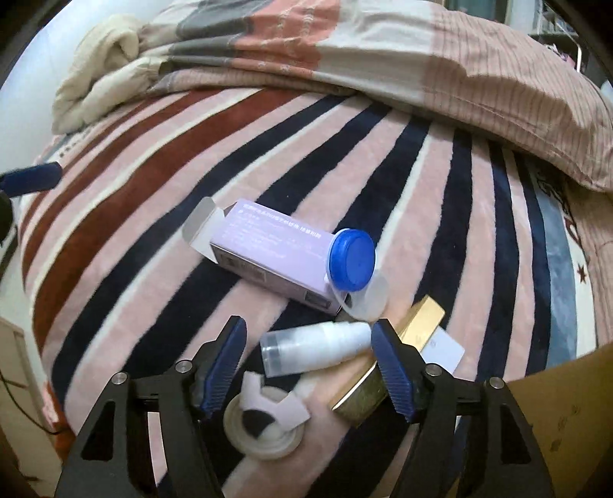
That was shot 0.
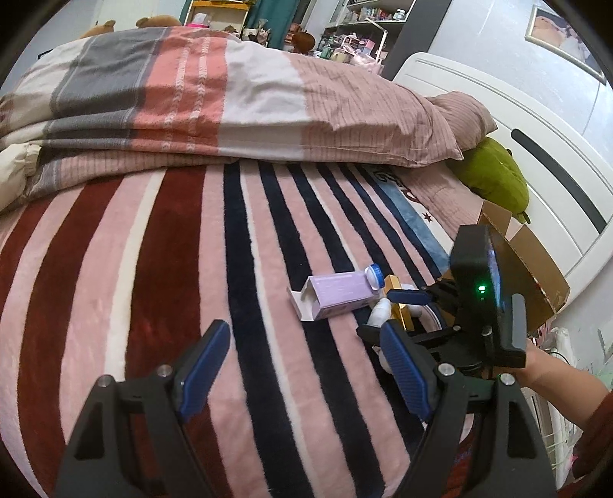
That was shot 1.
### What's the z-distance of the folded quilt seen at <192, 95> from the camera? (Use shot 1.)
29.8 centimeters

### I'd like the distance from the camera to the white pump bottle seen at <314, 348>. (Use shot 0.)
11.4 centimeters

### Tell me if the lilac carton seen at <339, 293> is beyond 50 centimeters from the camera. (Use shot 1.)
No

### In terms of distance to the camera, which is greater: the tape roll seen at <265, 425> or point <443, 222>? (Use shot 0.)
Point <443, 222>

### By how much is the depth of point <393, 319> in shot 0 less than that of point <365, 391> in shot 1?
6.8 centimeters

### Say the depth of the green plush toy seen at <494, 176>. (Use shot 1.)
52.8 centimeters

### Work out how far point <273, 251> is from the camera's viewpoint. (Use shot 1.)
29.4 centimeters

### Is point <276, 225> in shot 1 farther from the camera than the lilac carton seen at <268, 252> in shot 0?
Yes

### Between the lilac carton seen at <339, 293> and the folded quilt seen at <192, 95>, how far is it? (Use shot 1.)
39.7 centimeters

